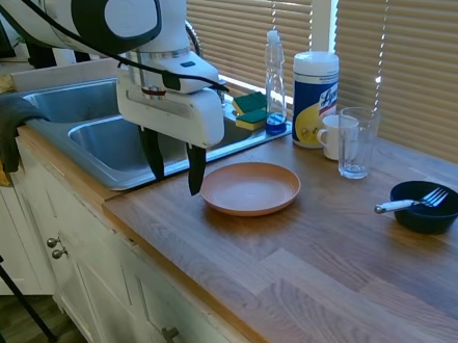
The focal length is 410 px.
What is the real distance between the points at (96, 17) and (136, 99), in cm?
19.6
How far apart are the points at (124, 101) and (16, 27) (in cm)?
16.9
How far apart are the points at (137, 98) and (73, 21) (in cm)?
18.9
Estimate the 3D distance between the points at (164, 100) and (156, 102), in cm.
2.0
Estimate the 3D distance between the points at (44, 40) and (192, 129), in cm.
19.9
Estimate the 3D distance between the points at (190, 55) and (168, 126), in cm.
10.4
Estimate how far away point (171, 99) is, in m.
0.555
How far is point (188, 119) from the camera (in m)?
0.560
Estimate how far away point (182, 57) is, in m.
0.543
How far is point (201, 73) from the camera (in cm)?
53.4
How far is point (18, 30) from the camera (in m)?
0.491
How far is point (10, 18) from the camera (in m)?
0.477
